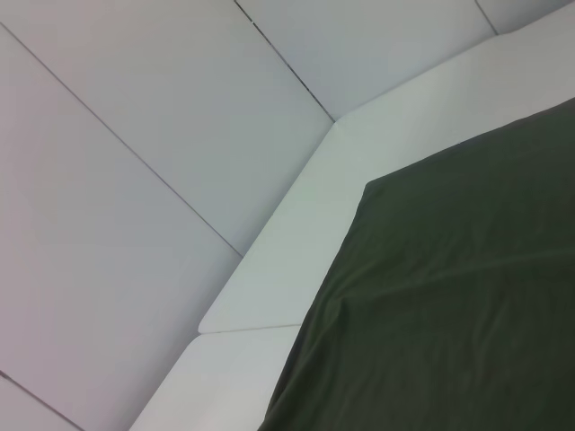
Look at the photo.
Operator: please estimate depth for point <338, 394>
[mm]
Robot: Around 527mm.
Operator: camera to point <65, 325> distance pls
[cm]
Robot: Around 83.2cm.
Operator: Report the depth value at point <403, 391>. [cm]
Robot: Around 47.0cm.
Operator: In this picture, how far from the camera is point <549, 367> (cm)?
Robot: Around 38.9cm.
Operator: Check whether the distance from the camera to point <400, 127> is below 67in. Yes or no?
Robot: Yes.
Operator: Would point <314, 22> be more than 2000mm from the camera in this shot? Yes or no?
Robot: No.
